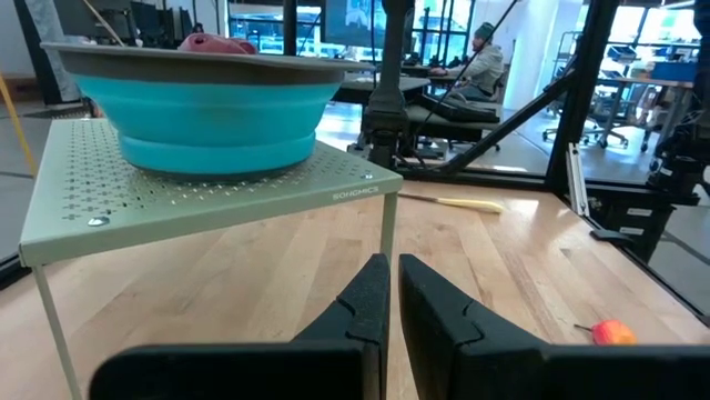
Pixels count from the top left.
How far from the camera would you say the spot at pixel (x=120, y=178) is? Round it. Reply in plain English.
24 cm from the camera.
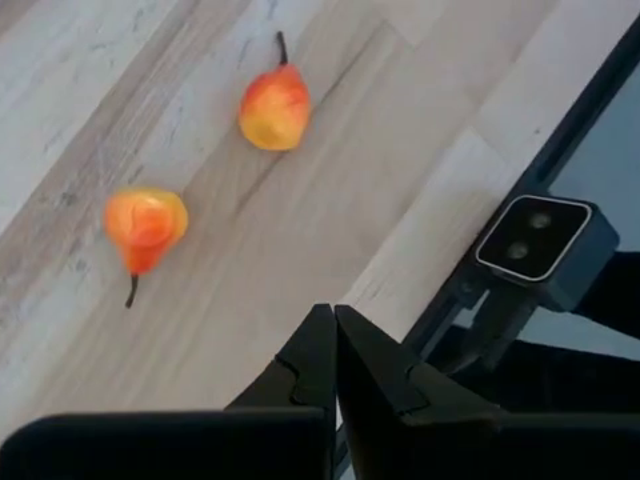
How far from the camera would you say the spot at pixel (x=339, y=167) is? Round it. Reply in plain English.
21 cm from the camera.
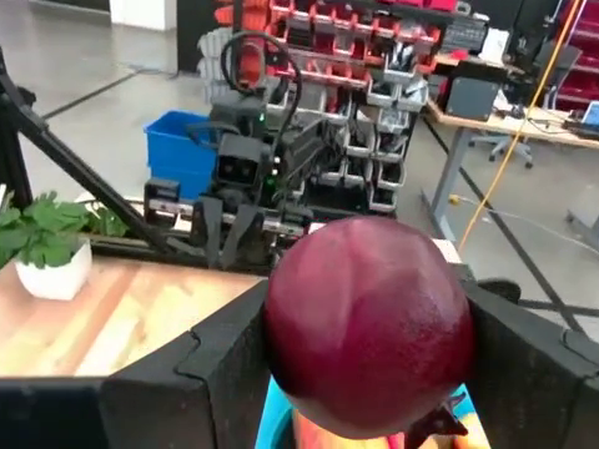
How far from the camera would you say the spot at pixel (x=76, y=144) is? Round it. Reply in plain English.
297 cm from the camera.
